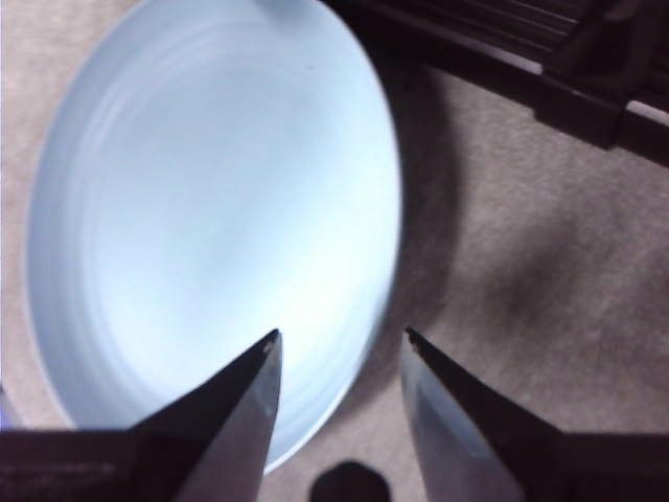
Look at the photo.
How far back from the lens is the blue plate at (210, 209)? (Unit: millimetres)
206 millimetres

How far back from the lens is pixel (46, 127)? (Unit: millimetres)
279 millimetres

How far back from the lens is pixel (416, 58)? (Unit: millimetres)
164 millimetres

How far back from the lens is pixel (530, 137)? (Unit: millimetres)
147 millimetres

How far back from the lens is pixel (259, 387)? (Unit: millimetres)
102 millimetres

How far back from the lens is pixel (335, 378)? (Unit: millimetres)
159 millimetres

